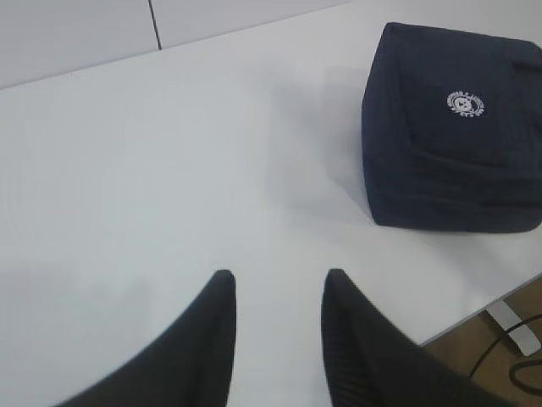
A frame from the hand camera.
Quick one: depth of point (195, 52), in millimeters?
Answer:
about 628mm
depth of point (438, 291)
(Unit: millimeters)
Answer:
about 402mm
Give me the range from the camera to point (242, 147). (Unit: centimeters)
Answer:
about 50.7cm
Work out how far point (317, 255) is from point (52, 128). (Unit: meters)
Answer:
about 0.352m
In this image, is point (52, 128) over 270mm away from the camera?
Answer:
yes
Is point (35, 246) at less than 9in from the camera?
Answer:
no
